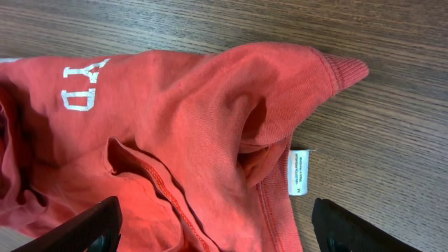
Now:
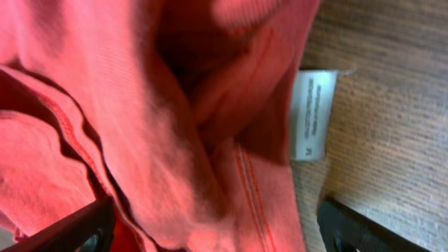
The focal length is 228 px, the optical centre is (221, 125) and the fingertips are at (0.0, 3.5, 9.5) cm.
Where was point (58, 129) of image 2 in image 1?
[152, 181]
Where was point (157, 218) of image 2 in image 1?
[222, 230]
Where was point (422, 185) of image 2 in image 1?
[359, 206]
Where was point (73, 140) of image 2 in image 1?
[163, 188]
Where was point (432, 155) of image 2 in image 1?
[361, 190]
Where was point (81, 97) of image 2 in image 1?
[169, 164]
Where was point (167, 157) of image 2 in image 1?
[236, 197]
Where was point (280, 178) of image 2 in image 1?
[284, 206]
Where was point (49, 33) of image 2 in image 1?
[161, 133]
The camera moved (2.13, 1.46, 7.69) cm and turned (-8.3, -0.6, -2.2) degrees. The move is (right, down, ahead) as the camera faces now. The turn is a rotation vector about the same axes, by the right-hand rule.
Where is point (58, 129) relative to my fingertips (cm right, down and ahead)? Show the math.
Match in image 1: (152, 181)
Lens distortion: small
Corrected for the turn = (152, 181) rotated by (8.3, 0.6, 2.2) degrees = (155, 144)
Shift in x = 155 - 58 = 97 px
Pixels from centre = 155 - 221 = -66 px
Depth = (focal length * move right - pixels from centre * move ahead) / shift = (228 * 2.13 - (-66) * 7.69) / 97 = (485.64 - (-507.54)) / 97 = 993.18 / 97 = 10.2 cm
Right of the camera = (x - centre x) * depth / focal length = (58 - 221) * 10.2 / 228 = -7.3 cm
Down from the camera = (y - centre y) * depth / focal length = (129 - 125) * 10.2 / 228 = 0.2 cm
From the fingertips = (right, down, depth) - fingertips = (-7.3, 0.2, 10.2) - (0.0, 3.5, 9.5) = (-7.3, -3.3, 0.7) cm
Between the fingers? no
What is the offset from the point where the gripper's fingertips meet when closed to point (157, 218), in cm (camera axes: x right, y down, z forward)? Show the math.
Match in image 1: (222, 230)
Lens distortion: small
Corrected for the turn = (222, 230) rotated by (8.3, 0.6, 2.2) degrees = (221, 192)
Shift in x = 221 - 157 = 64 px
Pixels from centre = 221 - 221 = 0 px
Depth = (focal length * move right - pixels from centre * move ahead) / shift = (228 * 2.13 - 0 * 7.69) / 64 = (485.64 - 0) / 64 = 485.64 / 64 = 7.6 cm
Right of the camera = (x - centre x) * depth / focal length = (157 - 221) * 7.6 / 228 = -2.1 cm
Down from the camera = (y - centre y) * depth / focal length = (218 - 125) * 7.6 / 228 = 3.1 cm
From the fingertips = (right, down, depth) - fingertips = (-2.1, 3.1, 7.6) - (0.0, 3.5, 9.5) = (-2.1, -0.4, -1.9) cm
Between the fingers? maybe
